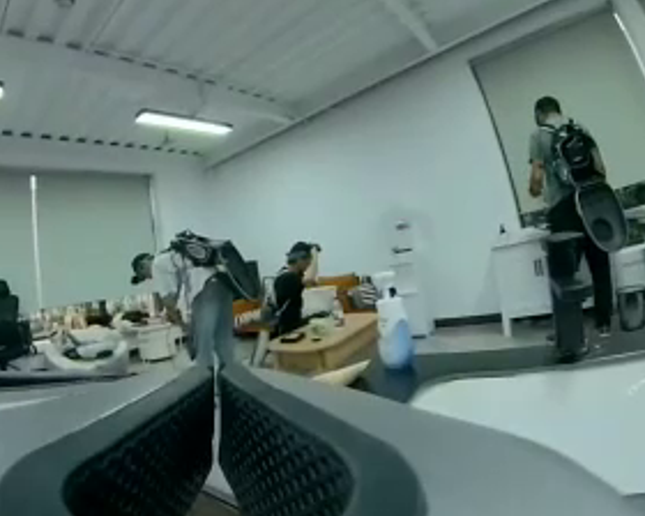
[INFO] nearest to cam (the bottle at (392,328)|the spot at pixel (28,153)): The bottle at (392,328)
